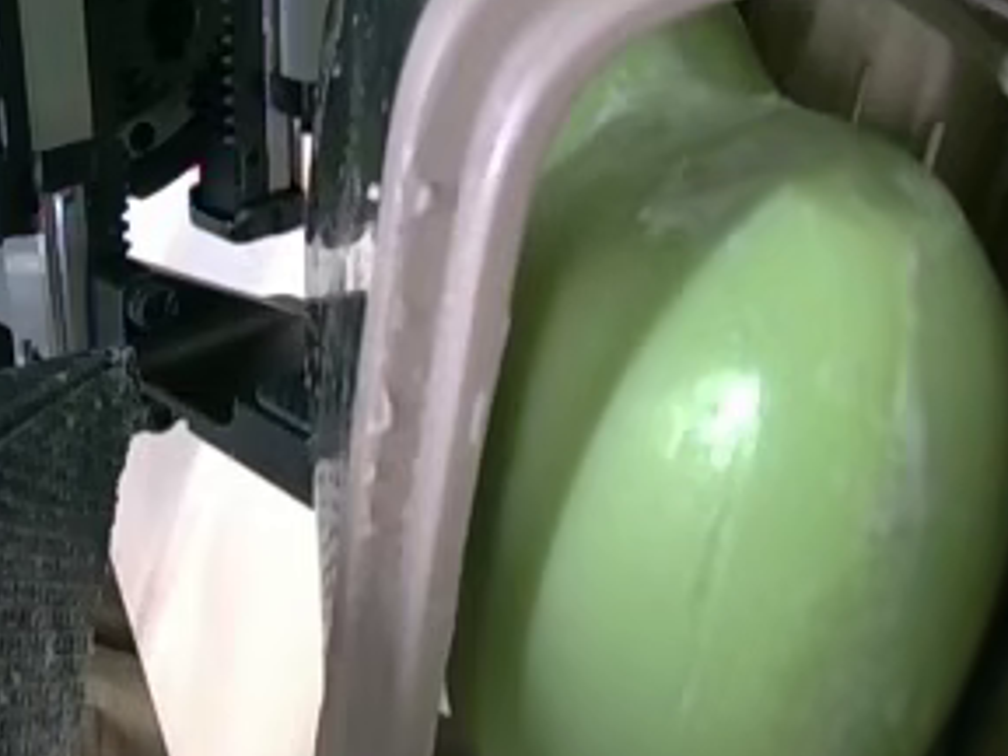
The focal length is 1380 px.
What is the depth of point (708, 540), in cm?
6.0
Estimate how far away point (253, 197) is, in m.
0.173
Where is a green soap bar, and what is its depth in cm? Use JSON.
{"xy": [757, 446], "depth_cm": 6.0}
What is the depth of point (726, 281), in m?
0.062
